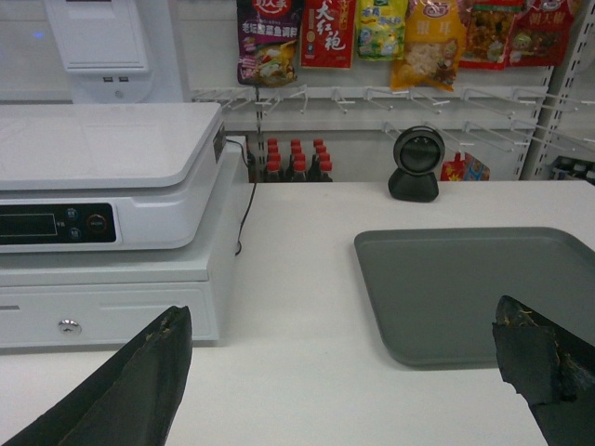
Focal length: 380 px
Along the camera's viewing axis, point (215,345) is 40.0 centimetres out.
Seen from the camera, of point (305,73) and point (331,310) the further one is point (305,73).
Point (187,322) appears at a camera distance of 10.2 centimetres.
How much farther point (305,87) is than point (267,231) from the camera: 47.6 centimetres.
Seen from the camera, point (400,252) lies at a depth of 55.6 centimetres.
